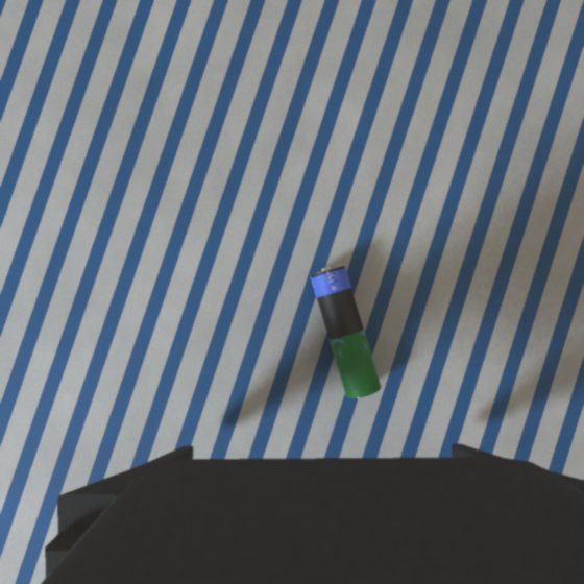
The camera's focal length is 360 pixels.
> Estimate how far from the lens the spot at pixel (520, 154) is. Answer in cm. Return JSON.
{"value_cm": 15.1}
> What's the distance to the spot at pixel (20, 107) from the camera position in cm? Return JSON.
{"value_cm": 15.2}
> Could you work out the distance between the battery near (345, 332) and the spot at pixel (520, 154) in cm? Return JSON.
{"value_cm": 10.7}
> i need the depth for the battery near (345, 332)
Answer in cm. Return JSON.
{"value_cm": 13.5}
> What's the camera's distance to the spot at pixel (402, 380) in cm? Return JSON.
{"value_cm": 14.9}
